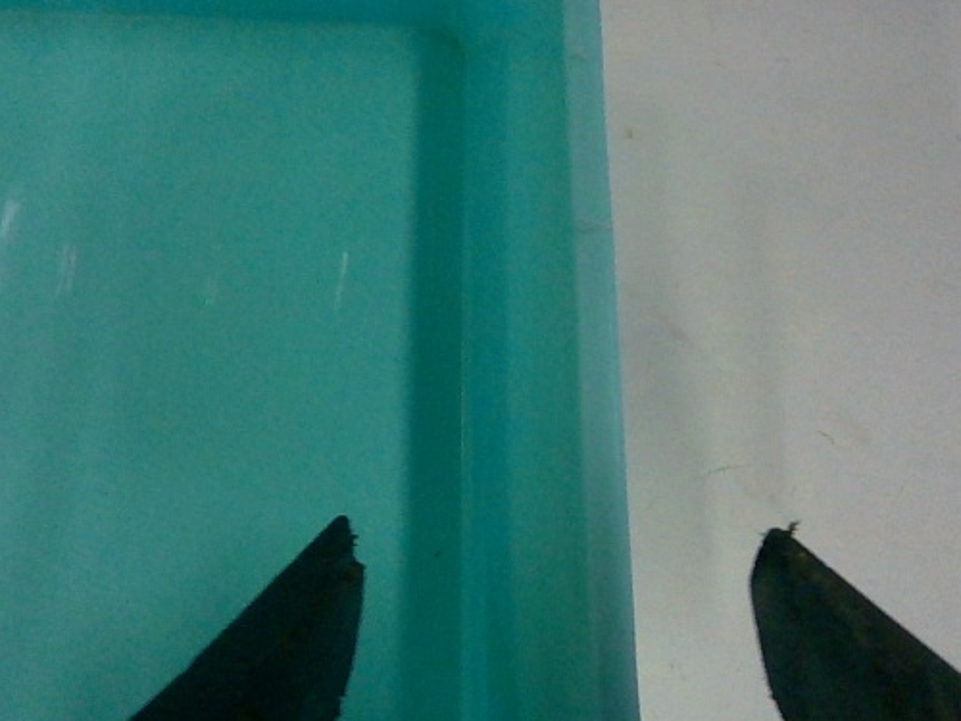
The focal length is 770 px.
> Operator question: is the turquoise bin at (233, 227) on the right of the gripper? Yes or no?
no
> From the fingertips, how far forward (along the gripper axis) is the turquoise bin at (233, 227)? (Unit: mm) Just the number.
99
